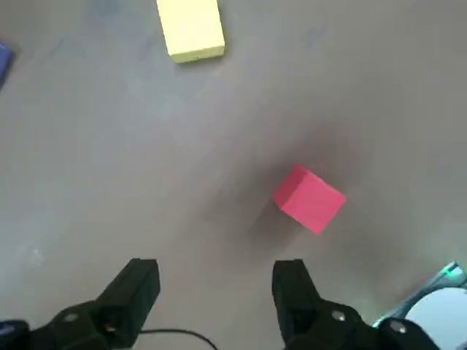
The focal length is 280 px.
Operator: In the real world, how wide is the red cube at <309, 198>?
Robot: Roughly 3.2 inches.
Operator: Depth to the red cube at <309, 198>, please.
Robot: Roughly 13.5 inches.
